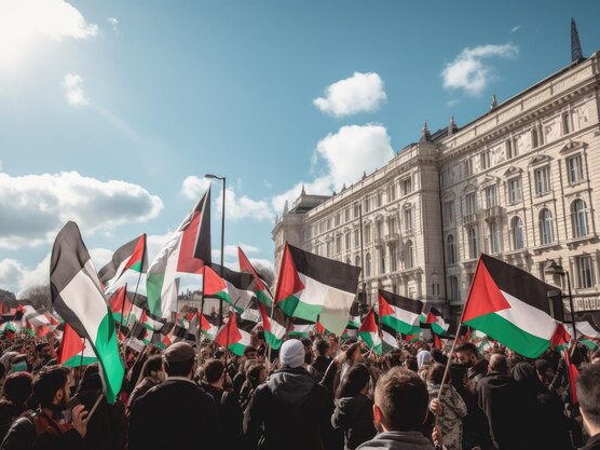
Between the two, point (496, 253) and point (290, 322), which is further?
point (496, 253)

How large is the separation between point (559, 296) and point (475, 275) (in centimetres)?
187

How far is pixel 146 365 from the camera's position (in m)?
5.06

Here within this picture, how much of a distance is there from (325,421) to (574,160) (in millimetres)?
34394

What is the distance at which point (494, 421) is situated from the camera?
5004mm

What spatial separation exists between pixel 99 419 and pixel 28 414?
29.0 inches

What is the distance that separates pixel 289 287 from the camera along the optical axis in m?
7.79

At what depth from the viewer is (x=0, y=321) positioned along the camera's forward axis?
79.8 feet

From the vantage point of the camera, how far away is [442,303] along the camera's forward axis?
43.1 m

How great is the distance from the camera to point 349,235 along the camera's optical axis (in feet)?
200

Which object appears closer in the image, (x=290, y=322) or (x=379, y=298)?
(x=290, y=322)

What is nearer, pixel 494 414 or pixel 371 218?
pixel 494 414

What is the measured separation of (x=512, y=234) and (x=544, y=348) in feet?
112

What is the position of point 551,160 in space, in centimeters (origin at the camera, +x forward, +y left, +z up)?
(3383, -1810, 465)

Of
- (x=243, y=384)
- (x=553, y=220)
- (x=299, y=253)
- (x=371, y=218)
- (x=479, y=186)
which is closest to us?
(x=243, y=384)

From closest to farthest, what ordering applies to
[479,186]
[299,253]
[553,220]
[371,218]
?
1. [299,253]
2. [553,220]
3. [479,186]
4. [371,218]

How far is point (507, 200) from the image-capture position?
3766cm

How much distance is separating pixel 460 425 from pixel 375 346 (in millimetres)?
6428

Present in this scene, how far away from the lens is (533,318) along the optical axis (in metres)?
5.69

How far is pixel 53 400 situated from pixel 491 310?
4.68 m

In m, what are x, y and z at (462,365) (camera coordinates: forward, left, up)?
(5.93, -2.05, -1.77)

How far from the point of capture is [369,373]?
4671mm

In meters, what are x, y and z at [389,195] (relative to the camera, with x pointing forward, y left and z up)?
(52.16, -9.89, 3.23)
